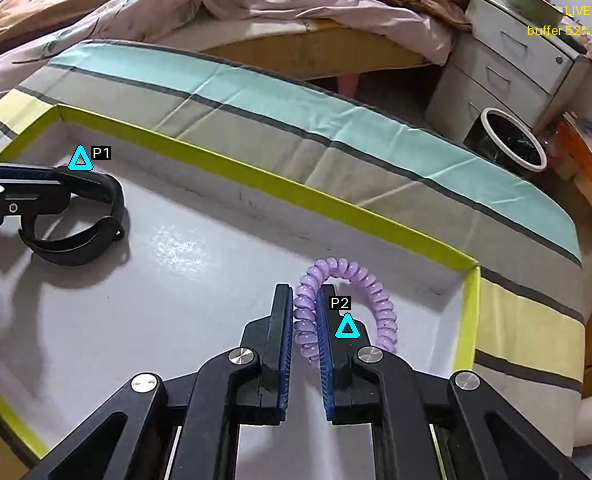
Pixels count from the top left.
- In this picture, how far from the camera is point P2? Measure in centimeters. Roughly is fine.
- 9 centimetres
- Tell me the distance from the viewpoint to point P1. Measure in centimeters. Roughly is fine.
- 17 centimetres
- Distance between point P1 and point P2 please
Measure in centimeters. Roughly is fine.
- 20 centimetres
